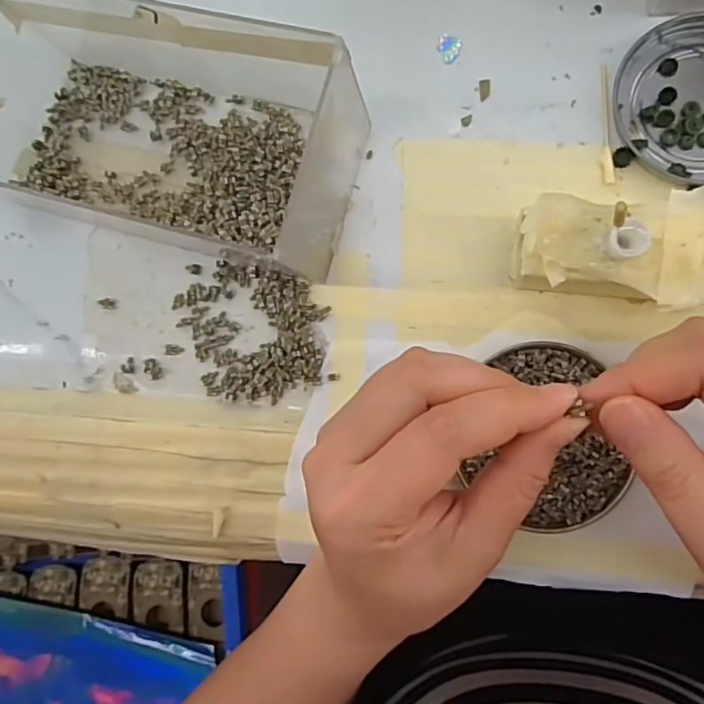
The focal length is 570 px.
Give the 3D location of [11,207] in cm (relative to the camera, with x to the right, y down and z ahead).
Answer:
(-18.3, -7.9, 32.6)

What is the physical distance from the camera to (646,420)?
0.534 feet

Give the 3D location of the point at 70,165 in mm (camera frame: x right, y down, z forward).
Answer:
(-145, -98, 308)

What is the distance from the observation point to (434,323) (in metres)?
0.267

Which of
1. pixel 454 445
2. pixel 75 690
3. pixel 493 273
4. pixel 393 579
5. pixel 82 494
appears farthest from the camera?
pixel 75 690

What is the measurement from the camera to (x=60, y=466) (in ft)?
0.984

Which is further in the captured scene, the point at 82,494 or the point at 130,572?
the point at 130,572

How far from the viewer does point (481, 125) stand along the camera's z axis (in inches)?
10.48

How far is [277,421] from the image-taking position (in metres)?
0.281

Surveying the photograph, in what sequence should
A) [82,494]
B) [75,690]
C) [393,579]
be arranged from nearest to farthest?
[393,579] → [82,494] → [75,690]

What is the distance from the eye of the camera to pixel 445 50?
27.2 centimetres

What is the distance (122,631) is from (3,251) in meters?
0.416

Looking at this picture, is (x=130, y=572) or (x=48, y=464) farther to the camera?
(x=130, y=572)

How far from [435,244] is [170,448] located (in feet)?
0.519

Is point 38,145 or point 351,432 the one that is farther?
point 38,145

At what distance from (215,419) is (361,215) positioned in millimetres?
121

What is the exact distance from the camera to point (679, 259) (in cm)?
21.2

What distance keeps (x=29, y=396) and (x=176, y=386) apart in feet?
0.259

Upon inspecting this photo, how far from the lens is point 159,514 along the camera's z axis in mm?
285

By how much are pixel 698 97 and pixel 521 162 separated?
0.280 feet

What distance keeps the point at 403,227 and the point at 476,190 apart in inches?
1.55

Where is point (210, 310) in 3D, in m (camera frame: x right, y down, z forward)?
(-0.069, -0.021, 0.291)

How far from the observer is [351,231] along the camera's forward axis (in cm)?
27.7
